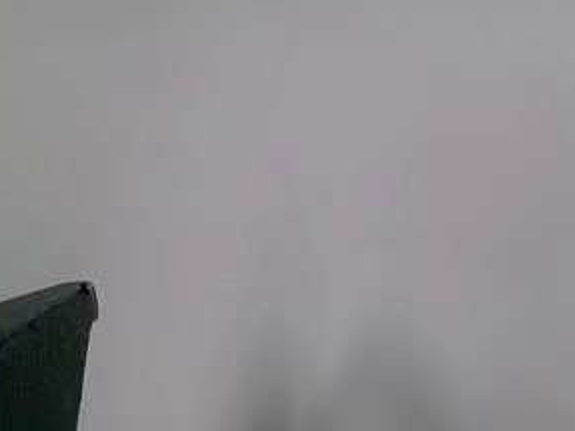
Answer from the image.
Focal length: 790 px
| measured depth of point x=211, y=427 | 5.7 inches |
| dist point x=211, y=427 to point x=251, y=401 | 0.4 inches |
| depth at point x=405, y=357 | 6.2 inches |
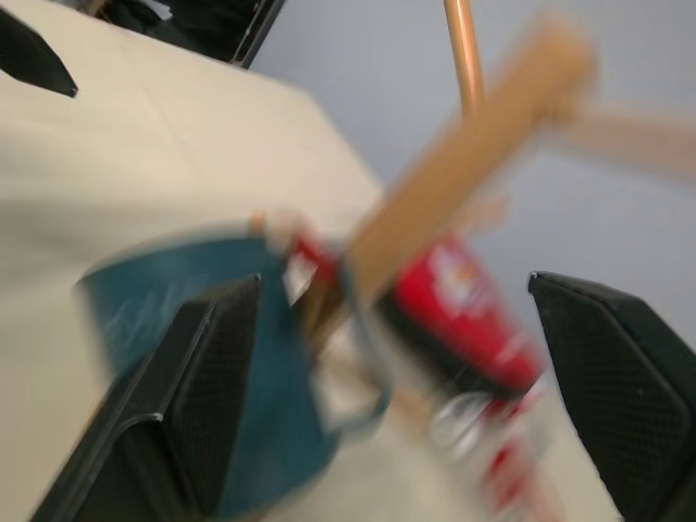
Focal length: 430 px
| measured depth of point x=223, y=470 | 3.0 inches |
| dist point x=195, y=397 to point x=614, y=332 | 2.7 inches |
| depth at point x=659, y=393 | 2.4 inches |
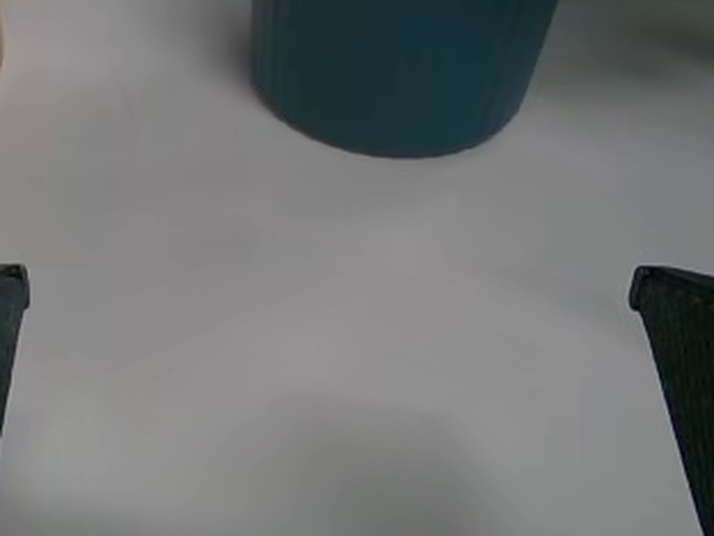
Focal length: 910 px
| measured depth of point x=179, y=111 | 9.1 inches |
| dist point x=413, y=335 to point x=257, y=1 | 3.6 inches |
| depth at point x=438, y=122 | 8.6 inches |
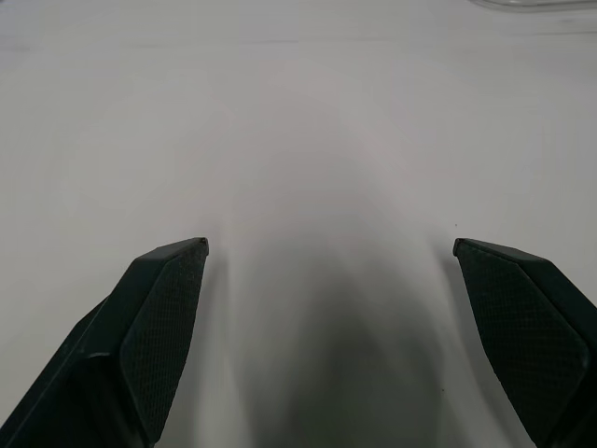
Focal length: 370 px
| measured depth of point x=400, y=398 | 3.7 inches |
| dist point x=400, y=398 to point x=349, y=382 | 0.5 inches |
| depth at point x=301, y=253 | 4.8 inches |
